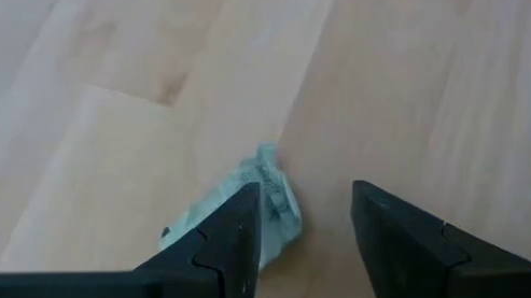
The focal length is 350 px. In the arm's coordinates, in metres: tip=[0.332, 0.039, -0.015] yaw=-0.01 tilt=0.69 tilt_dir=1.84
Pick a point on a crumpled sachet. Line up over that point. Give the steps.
Crumpled sachet: at (279, 216)
Going straight down, the gripper lands at: (304, 192)
Offset right in the picture ≈ -0.007 m
Offset up in the picture ≈ -0.008 m
Picture right, in the arm's axes = (cos(yaw), sin(yaw)) = (cos(-0.01), sin(-0.01)) = (1.000, -0.010)
Picture up, in the arm's axes = (-sin(yaw), cos(yaw)) = (0.010, 1.000)
Move = offset right × picture right + offset up × picture up = -0.007 × (1.000, -0.010) + (-0.008) × (0.010, 1.000) = (-0.007, -0.008) m
Goal = tip + move = (0.332, 0.039) + (-0.007, -0.008) = (0.325, 0.031) m
Length of the move = √((-0.007)² + (-0.008)²) = 0.011 m
Lined up before the move (within 0.02 m)? 0.011 < 0.02, so yes
